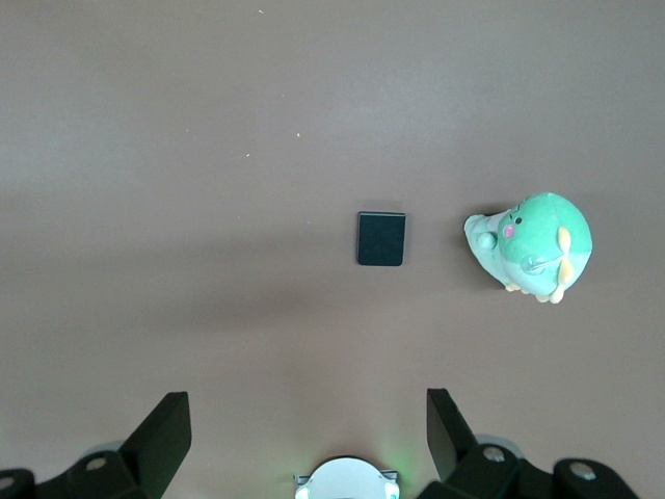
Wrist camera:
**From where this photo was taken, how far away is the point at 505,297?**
25.7 in.

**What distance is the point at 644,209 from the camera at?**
24.3 in.

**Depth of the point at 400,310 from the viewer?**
26.0 in.

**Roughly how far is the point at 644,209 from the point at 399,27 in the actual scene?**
18.4 in.

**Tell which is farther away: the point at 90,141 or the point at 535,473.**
The point at 90,141.

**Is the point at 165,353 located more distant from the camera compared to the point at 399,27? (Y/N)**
Y.

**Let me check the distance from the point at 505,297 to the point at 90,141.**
27.5 in.

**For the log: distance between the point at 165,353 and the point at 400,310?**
16.0 in.

